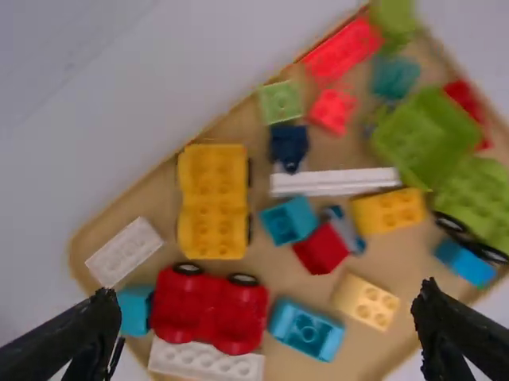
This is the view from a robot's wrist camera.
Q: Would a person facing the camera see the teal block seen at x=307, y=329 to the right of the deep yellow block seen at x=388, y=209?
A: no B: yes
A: B
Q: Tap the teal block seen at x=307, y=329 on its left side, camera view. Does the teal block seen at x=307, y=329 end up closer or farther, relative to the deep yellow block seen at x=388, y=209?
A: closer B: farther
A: A
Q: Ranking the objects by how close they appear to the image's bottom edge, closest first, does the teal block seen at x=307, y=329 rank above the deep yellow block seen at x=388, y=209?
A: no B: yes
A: B
